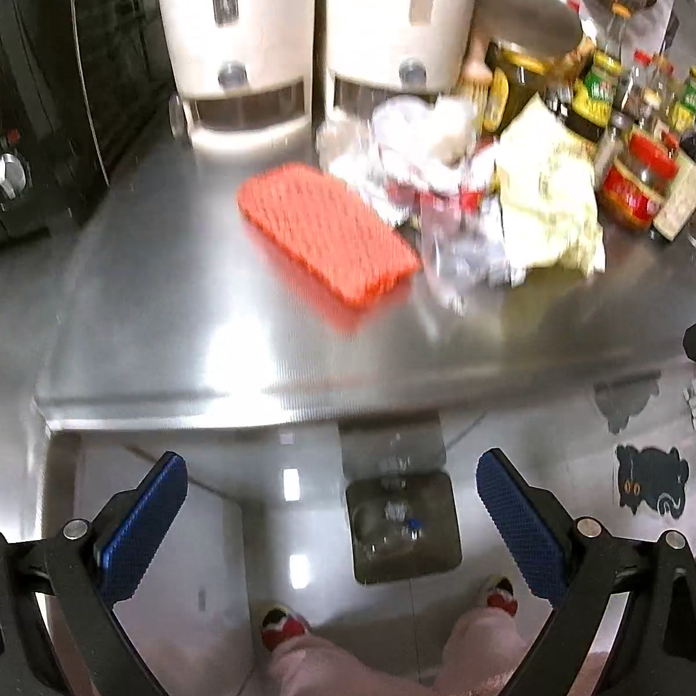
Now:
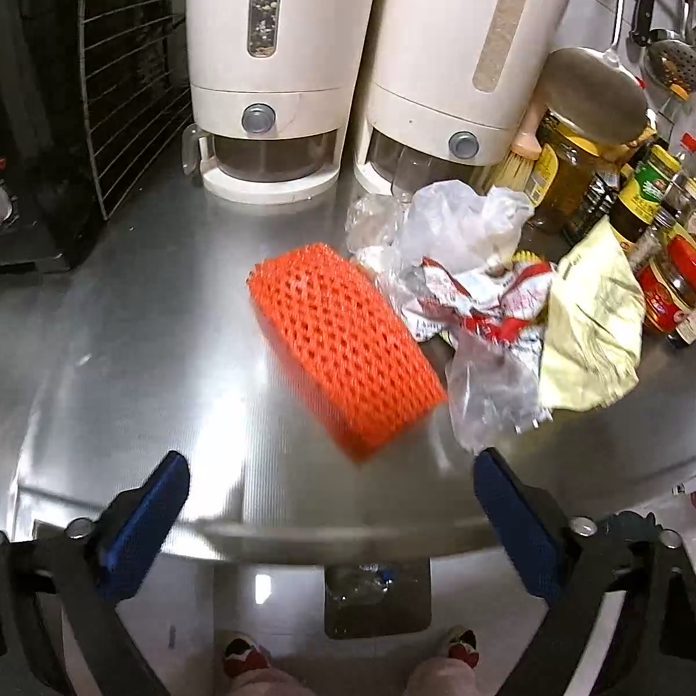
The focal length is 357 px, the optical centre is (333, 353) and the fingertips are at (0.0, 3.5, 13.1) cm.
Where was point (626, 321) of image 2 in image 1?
[574, 174]
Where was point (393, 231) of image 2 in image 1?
[358, 146]
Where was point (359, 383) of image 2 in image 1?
[340, 255]
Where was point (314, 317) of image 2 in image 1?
[295, 213]
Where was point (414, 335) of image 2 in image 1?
[384, 219]
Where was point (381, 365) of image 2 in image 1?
[357, 241]
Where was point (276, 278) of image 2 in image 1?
[260, 191]
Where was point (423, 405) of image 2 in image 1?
[400, 269]
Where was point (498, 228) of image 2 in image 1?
[451, 129]
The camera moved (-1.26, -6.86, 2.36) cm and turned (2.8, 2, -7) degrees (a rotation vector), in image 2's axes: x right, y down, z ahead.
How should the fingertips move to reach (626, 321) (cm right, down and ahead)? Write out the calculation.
Match in image 1: (574, 174)
Lens distortion: too large to triangulate
Depth ≈ 16.4 cm
Right of the camera ≈ 18.0 cm
Down from the camera ≈ -2.0 cm
From the fingertips = (right, down, depth) - fingertips = (18.0, -2.0, 16.4) - (0.0, 3.5, 13.1) = (18.0, -5.5, 3.3) cm
Would closing now pinch that exact spot? no
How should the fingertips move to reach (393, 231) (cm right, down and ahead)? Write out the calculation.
Match in image 1: (358, 146)
Lens distortion: too large to triangulate
Depth ≈ 25.5 cm
Right of the camera ≈ 4.5 cm
Down from the camera ≈ -9.2 cm
From the fingertips = (right, down, depth) - fingertips = (4.5, -9.2, 25.5) - (0.0, 3.5, 13.1) = (4.5, -12.7, 12.4) cm
Would closing now pinch that exact spot? no
